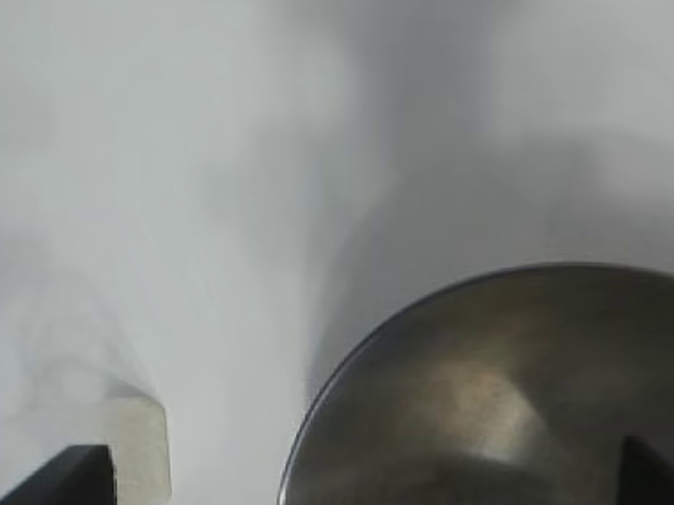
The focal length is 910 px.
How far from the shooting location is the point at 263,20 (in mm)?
389

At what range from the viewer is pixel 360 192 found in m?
0.362

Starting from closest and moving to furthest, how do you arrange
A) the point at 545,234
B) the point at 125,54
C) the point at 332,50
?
the point at 545,234 → the point at 332,50 → the point at 125,54

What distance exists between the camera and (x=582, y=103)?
32.0 cm

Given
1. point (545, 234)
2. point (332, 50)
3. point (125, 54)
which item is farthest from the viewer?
point (125, 54)

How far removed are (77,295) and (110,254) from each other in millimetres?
29

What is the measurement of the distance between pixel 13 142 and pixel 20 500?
39.2 cm

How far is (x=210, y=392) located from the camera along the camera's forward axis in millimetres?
394

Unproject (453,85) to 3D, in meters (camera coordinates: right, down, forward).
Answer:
(0.044, -0.063, 0.345)

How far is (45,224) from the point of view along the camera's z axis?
1.480 ft

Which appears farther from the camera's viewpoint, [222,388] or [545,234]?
[222,388]

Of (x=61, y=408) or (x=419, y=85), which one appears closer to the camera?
(x=419, y=85)

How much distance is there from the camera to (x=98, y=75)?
0.435 metres

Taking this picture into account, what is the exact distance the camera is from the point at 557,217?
0.323 metres

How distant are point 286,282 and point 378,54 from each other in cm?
10.0

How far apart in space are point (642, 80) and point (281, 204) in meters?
0.150

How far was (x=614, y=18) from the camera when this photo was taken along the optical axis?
0.316 m

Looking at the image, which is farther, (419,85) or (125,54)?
(125,54)

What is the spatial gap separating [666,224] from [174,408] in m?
0.222

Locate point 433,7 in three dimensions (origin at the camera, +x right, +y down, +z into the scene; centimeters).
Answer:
(3.7, -9.4, 35.0)

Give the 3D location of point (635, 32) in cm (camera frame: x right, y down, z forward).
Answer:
(10.2, -7.5, 31.2)

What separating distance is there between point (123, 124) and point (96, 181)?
0.100 ft

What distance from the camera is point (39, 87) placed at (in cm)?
45.5
